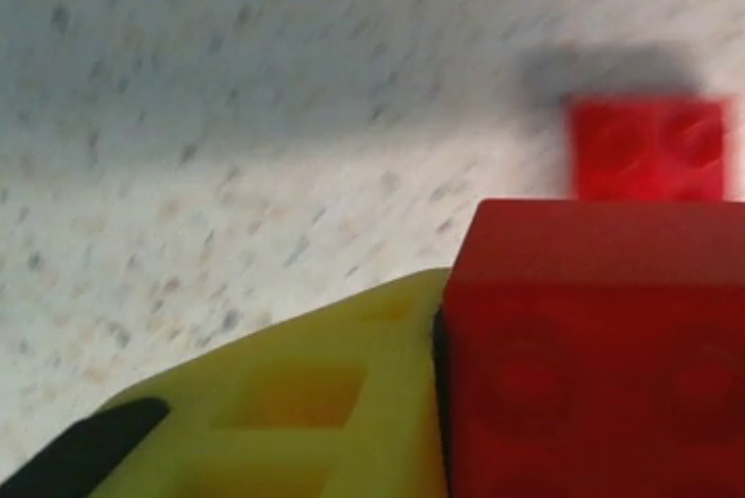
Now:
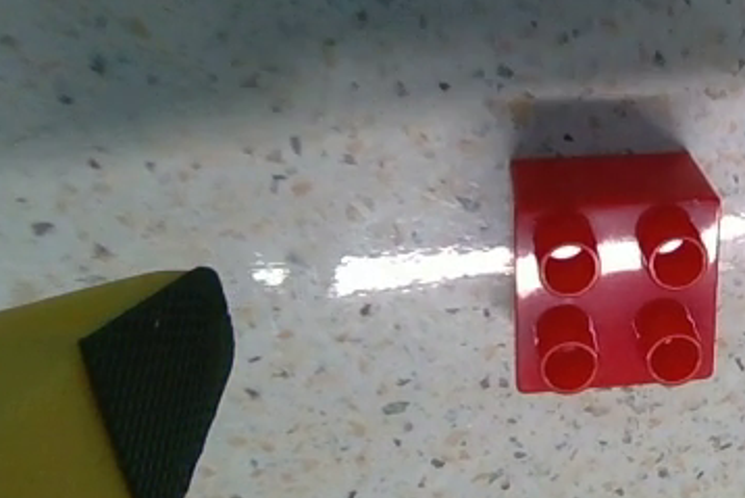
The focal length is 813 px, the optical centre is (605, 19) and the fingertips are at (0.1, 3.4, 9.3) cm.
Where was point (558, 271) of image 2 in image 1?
[613, 156]
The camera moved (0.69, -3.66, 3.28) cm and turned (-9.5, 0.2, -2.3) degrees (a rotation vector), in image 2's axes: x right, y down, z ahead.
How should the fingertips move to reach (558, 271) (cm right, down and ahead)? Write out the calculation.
In image 1: (613, 156)
Lens distortion: small
With the camera's turn undone = (613, 156) rotated by (9.5, -0.2, 2.3) degrees = (607, 20)
Parallax in y = 20 - 271 = -251 px
Pixels from centre = 20 - 19 = 1 px
Depth = (focal length × move down - pixels from centre × move ahead) / parallax = (813 × (-3.66) - 1 × 3.28) / (-251) = (-2975.58 - 3.28) / (-251) = -2978.86 / (-251) = 11.9 cm
Right of the camera = (x - centre x) × depth / focal length = (558 - 605) × 11.9 / 813 = -0.7 cm
Down from the camera = (y - centre y) × depth / focal length = (271 - 19) × 11.9 / 813 = 3.7 cm
Offset = (right, down, depth) - fingertips = (-0.7, 3.7, 11.9) - (0.1, 3.4, 9.3) = (-0.8, 0.3, 2.6) cm
Would the fingertips close on that exact spot? no
